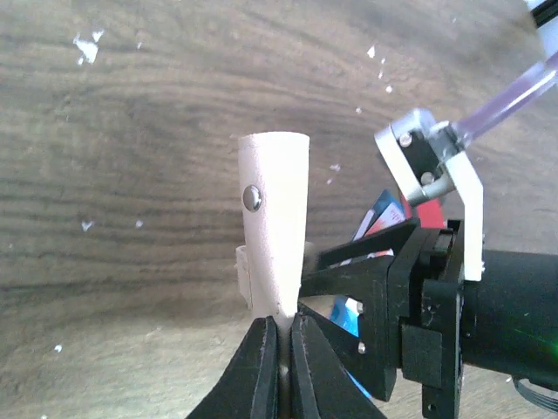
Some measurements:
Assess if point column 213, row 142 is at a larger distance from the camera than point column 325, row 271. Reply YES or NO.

YES.

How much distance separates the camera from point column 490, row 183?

The z-distance from the camera to point column 490, row 183 is 41.5 cm.

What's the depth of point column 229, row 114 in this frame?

Measured from the camera, point column 229, row 114 is 25.3 cm away.

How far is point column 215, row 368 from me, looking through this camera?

Seen from the camera, point column 215, row 368 lies at a depth of 19.8 cm.

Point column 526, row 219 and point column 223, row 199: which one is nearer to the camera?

Between point column 223, row 199 and point column 526, row 219, the nearer to the camera turns out to be point column 223, row 199.

